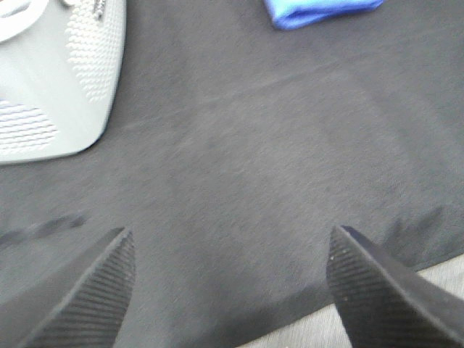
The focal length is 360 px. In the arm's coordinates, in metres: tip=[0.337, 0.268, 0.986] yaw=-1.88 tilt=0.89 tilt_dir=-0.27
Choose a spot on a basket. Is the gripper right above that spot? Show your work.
Basket: pixel (61, 80)
Where the gripper would land: (234, 325)
Gap right in the picture ≈ -0.174 m
Gap up in the picture ≈ 0.215 m
Picture right, in the arm's axes = (cos(yaw), sin(yaw)) = (cos(-1.88), sin(-1.88)) = (-0.304, -0.953)
Picture up, in the arm's axes = (-sin(yaw), cos(yaw)) = (0.953, -0.304)
Move = gap right × picture right + gap up × picture up = -0.174 × (-0.304, -0.953) + 0.215 × (0.953, -0.304) = (0.258, 0.100) m
New position = tip + move = (0.337, 0.268) + (0.258, 0.100) = (0.595, 0.368) m
Length of the move = √(0.258² + 0.100²) = 0.277 m
Lined up (within 0.02 m)? 0.277 ≥ 0.02, so no
